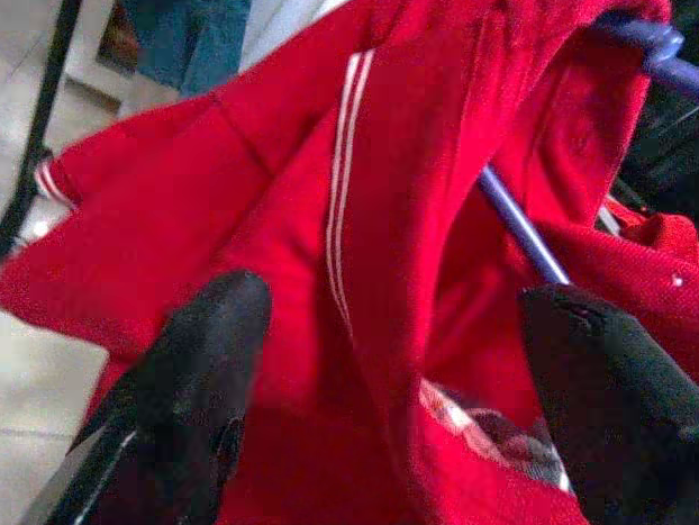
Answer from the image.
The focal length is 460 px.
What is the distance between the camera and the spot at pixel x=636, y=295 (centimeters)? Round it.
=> About 15 cm.
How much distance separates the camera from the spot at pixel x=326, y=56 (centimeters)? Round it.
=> About 15 cm.
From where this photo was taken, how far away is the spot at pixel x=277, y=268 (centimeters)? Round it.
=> About 15 cm.
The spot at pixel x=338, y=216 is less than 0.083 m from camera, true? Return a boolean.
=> False
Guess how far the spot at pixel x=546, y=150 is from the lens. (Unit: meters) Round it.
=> About 0.17 m.
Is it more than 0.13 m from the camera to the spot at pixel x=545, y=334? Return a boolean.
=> False
